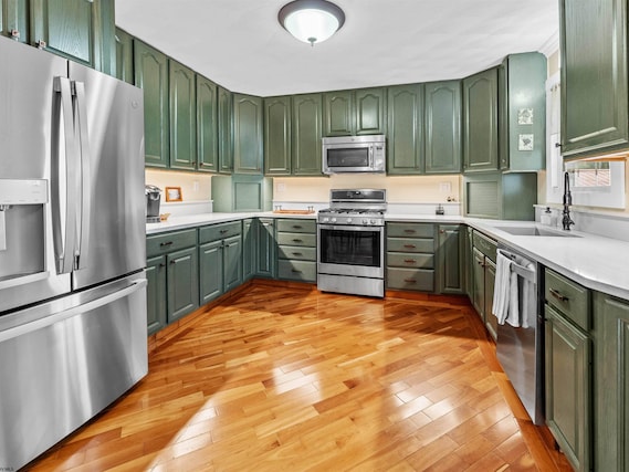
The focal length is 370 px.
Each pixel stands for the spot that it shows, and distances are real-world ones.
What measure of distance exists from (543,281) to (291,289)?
3.15m

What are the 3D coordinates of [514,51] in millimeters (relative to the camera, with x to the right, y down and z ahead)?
(1757, -1619, 3201)

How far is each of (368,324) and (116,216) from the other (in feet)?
7.19

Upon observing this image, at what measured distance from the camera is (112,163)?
189cm

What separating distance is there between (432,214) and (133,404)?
11.8ft

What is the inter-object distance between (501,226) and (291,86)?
2.75 m

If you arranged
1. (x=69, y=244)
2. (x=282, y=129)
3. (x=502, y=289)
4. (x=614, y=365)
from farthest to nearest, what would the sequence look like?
(x=282, y=129) > (x=502, y=289) > (x=69, y=244) > (x=614, y=365)

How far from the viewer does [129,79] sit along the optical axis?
9.43ft

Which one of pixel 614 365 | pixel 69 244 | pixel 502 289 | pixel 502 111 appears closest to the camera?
pixel 614 365

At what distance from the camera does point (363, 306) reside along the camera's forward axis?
149 inches

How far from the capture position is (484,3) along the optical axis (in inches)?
95.1

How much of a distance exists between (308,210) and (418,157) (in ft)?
5.11

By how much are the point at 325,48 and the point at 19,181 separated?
100 inches

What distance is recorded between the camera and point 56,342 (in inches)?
63.5

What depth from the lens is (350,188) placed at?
474 cm

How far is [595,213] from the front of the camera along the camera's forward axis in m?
2.33

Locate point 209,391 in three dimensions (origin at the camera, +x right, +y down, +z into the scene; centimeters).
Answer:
(-61, 90, 214)

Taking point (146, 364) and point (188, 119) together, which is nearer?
point (146, 364)

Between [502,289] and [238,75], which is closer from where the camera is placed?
[502,289]

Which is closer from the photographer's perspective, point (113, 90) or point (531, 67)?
point (113, 90)

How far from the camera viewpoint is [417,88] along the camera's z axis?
13.4 ft

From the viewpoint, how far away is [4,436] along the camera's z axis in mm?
1411

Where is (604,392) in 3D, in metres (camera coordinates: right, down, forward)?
(0.95, 0.52, 1.19)
